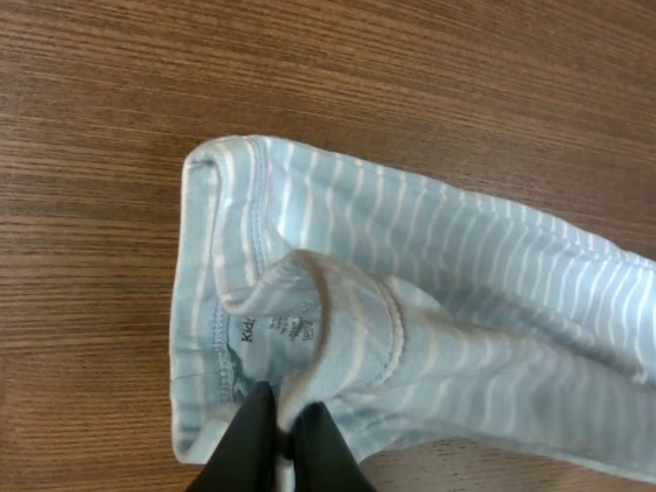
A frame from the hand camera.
distance camera to pixel (x=586, y=375) - 23 centimeters
measured distance pixel (x=161, y=287) to pixel (x=474, y=56) - 17 centimeters
depth of pixel (x=122, y=123) - 15 centimeters
point-to-point distance pixel (x=71, y=316)–pixel (x=122, y=123) - 7 centimeters
more remote of pixel (x=488, y=250) and pixel (x=71, y=316) - pixel (x=488, y=250)
